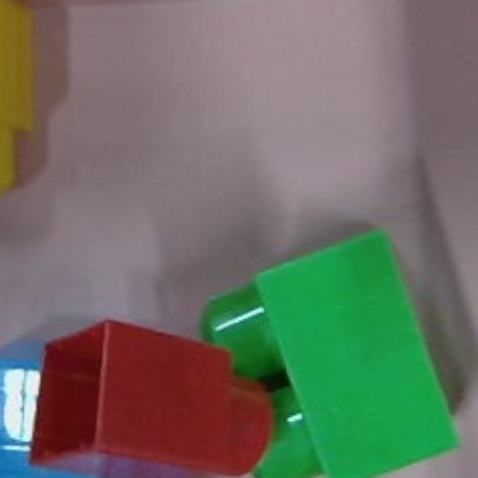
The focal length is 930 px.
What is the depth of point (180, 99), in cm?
28.6
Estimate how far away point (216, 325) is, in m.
0.259
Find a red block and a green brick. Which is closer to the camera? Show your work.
Red block: pixel (138, 404), depth ≈ 20.9 cm
Green brick: pixel (327, 317), depth ≈ 25.2 cm
Depths: 20.9 < 25.2
Answer: red block
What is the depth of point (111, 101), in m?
0.288
